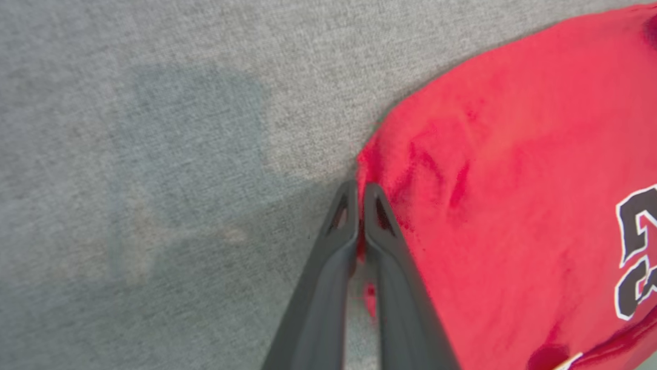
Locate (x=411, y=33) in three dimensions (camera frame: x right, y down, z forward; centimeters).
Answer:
(3.0, -5.5, 10.4)

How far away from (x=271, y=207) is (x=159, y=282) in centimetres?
4.2

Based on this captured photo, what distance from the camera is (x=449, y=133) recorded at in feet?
0.36

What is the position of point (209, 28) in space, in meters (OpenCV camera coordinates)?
(-0.035, -0.046, 0.087)

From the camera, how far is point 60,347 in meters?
0.09

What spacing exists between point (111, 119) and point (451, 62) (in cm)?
11.5

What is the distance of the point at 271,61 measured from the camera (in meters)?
0.09

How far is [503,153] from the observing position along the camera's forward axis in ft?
0.39

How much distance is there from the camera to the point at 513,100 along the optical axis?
0.385 ft

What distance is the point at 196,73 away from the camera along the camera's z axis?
8.8 centimetres

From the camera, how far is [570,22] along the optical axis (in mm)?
120

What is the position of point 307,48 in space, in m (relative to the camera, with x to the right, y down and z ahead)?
(-0.007, -0.044, 0.095)

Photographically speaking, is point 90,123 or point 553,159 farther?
point 553,159

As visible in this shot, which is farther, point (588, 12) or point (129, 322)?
point (588, 12)

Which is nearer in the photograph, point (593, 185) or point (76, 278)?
point (76, 278)

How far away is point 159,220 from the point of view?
9.3cm

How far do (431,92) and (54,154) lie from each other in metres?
0.12

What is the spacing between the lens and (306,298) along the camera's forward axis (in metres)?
0.07

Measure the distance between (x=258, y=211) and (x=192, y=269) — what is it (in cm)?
2.7

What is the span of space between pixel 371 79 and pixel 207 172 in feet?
0.21

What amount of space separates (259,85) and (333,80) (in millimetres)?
24
